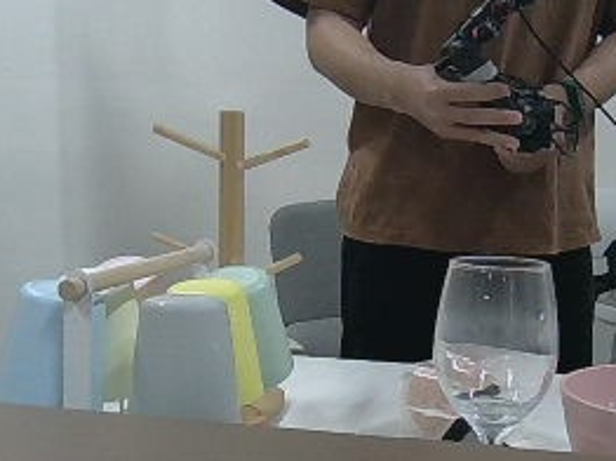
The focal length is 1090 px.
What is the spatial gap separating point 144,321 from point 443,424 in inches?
13.71

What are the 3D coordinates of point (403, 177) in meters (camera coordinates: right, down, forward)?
(0.137, -0.075, 1.584)

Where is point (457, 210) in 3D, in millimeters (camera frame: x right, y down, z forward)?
(213, -28, 1561)

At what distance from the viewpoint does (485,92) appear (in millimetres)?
1405

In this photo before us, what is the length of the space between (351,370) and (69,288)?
24.14 inches

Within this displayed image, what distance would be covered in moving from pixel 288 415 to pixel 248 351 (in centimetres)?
28.5

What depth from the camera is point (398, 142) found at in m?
1.58

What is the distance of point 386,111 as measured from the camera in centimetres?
159.2

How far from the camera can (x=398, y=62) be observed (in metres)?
1.52

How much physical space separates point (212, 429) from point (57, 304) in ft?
0.53

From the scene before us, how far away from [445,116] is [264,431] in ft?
2.95

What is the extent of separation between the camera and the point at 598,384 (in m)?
0.82

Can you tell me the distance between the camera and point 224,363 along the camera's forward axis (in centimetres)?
72.0

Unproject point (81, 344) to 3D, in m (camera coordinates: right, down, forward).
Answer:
(-0.147, 0.074, 0.716)

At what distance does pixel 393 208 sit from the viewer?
1594 millimetres

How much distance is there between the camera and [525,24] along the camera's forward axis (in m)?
1.54

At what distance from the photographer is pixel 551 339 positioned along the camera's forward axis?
0.65 m
